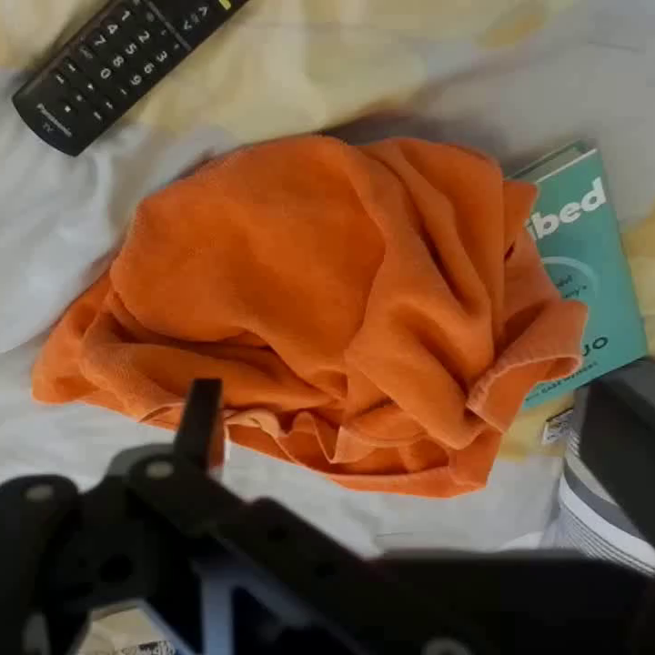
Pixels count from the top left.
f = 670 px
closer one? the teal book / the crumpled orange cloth Should be the crumpled orange cloth.
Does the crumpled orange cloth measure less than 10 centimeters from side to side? no
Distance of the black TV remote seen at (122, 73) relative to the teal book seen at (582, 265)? It's about 38.3 centimeters.
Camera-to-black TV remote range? I'd say 39.4 centimeters.
